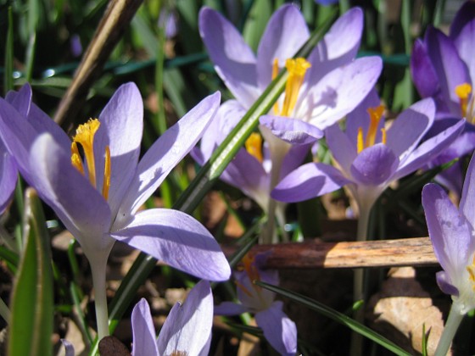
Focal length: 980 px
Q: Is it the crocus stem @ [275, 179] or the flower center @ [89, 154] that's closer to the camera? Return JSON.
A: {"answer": "flower center"}
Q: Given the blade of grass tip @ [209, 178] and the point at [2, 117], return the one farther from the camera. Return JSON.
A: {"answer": "blade of grass tip @ [209, 178]"}
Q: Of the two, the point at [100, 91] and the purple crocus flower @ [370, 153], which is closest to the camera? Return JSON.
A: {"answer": "purple crocus flower @ [370, 153]"}
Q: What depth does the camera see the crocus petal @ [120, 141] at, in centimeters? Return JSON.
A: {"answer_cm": 27.2}
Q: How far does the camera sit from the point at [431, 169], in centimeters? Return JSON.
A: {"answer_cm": 30.8}
